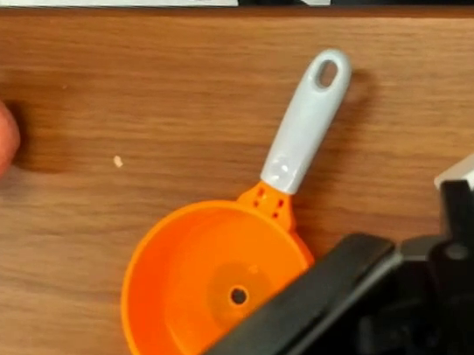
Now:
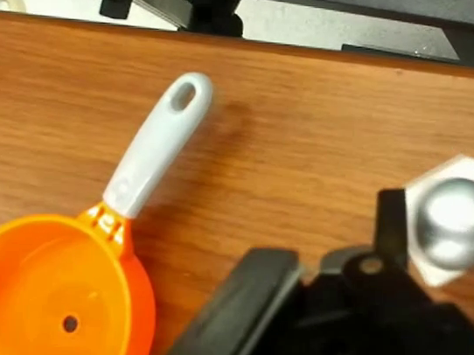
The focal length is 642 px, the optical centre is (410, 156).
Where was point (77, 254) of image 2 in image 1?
[235, 232]
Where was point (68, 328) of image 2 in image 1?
[237, 300]
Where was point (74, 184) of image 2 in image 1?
[210, 167]
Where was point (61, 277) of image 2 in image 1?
[218, 256]
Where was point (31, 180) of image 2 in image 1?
[163, 170]
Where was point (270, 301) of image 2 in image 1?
on the gripper
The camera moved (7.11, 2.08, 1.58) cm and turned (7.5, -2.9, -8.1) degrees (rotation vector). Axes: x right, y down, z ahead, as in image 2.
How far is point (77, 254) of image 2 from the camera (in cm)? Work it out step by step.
In image 1: (235, 232)
Lens distortion: small
Without the rotation = (235, 232) rotated by (-7.5, 2.9, 8.1) degrees = (251, 294)
Parallax in x = 251 - 77 = 174 px
Pixels from centre = 251 - 410 = -159 px
Depth = (focal length * move right - pixels from centre * move ahead) / parallax = (642 * 7.11 - (-159) * 1.58) / 174 = (4564.62 - (-251.22)) / 174 = 4815.84 / 174 = 27.7 cm
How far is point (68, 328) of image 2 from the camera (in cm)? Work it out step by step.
In image 1: (237, 300)
Lens distortion: small
Without the rotation = (237, 300) rotated by (-7.5, 2.9, 8.1) degrees = (241, 364)
Parallax in x = 241 - 68 = 173 px
Pixels from centre = 241 - 410 = -169 px
Depth = (focal length * move right - pixels from centre * move ahead) / parallax = (642 * 7.11 - (-169) * 1.58) / 173 = (4564.62 - (-267.02)) / 173 = 4831.64 / 173 = 27.9 cm
